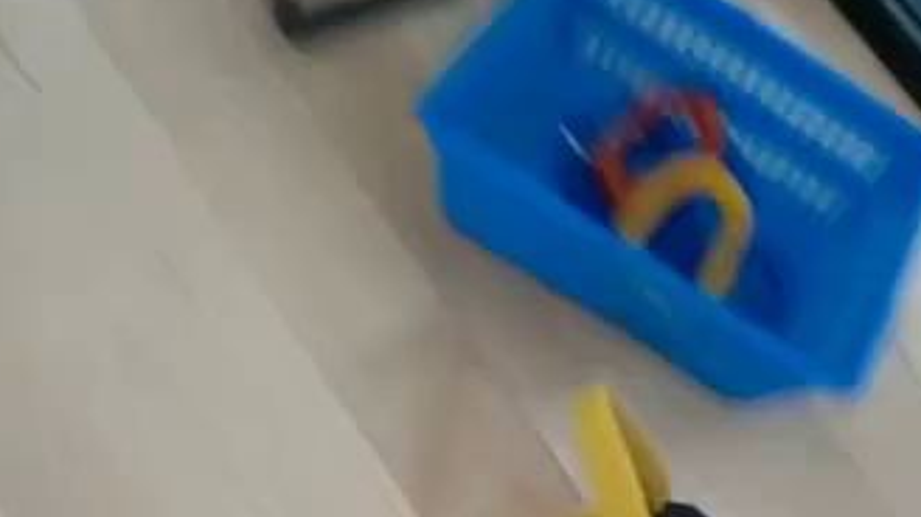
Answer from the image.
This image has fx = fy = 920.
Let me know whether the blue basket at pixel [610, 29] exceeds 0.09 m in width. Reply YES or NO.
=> YES
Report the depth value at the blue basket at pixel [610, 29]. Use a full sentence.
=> From where the picture was taken, the blue basket at pixel [610, 29] is about 0.333 m away.
